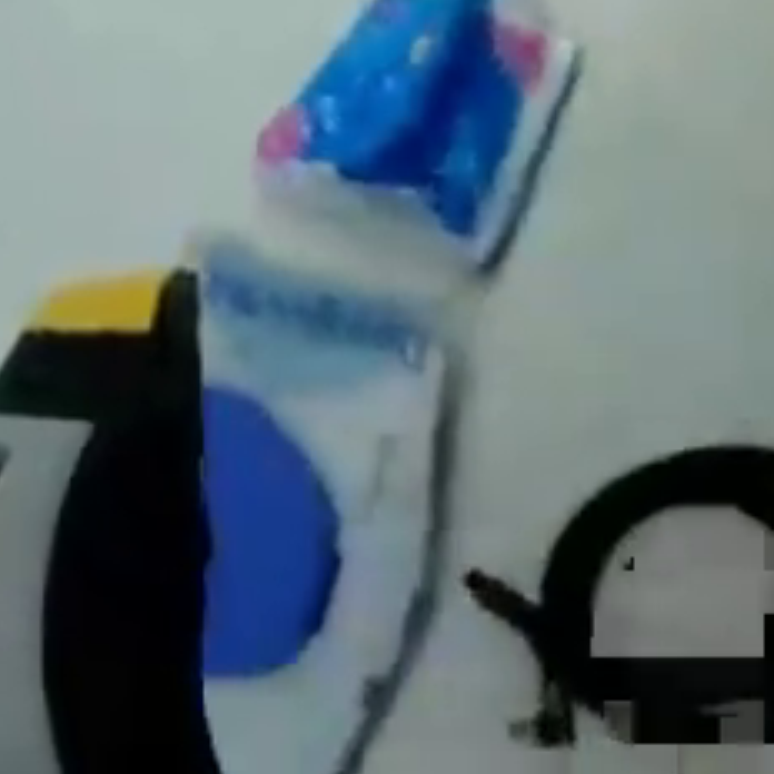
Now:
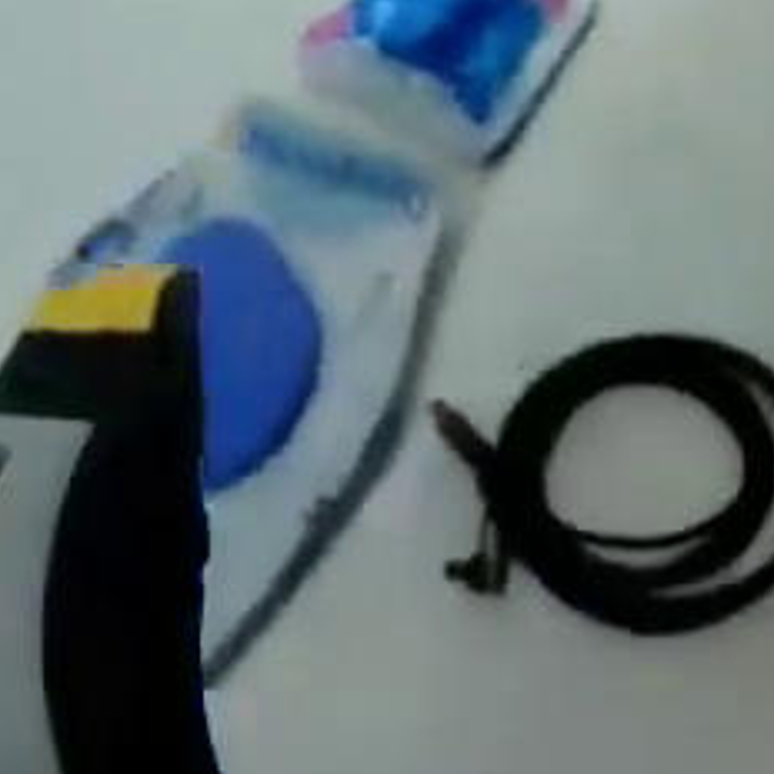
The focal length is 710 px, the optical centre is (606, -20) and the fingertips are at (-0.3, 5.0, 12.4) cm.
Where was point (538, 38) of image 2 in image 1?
[518, 116]
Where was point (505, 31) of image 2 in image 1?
[480, 115]
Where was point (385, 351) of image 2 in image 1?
[406, 527]
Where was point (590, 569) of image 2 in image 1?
[657, 704]
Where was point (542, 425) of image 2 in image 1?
[585, 561]
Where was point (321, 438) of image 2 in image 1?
[356, 622]
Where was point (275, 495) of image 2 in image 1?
[316, 680]
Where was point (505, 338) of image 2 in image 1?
[529, 478]
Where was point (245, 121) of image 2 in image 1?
[207, 265]
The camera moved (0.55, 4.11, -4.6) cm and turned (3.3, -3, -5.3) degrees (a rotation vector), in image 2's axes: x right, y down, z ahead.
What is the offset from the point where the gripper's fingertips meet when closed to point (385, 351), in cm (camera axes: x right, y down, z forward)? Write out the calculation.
Match in image 1: (406, 527)
Lens distortion: too large to triangulate
Estimated depth ≈ 19.2 cm
Right of the camera ≈ -6.9 cm
Down from the camera ≈ 11.6 cm
From the fingertips = (right, down, depth) − fingertips = (-6.9, 11.6, 19.2) − (-0.3, 5.0, 12.4) = (-6.6, 6.6, 6.8) cm
Between the fingers? no
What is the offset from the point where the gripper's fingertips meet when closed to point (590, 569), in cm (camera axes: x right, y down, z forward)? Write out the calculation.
Match in image 1: (657, 704)
Lens distortion: too large to triangulate
Estimated depth ≈ 14.9 cm
Right of the camera ≈ -0.4 cm
Down from the camera ≈ 16.6 cm
From the fingertips = (right, down, depth) − fingertips = (-0.4, 16.6, 14.9) − (-0.3, 5.0, 12.4) = (-0.1, 11.6, 2.5) cm
Between the fingers? no
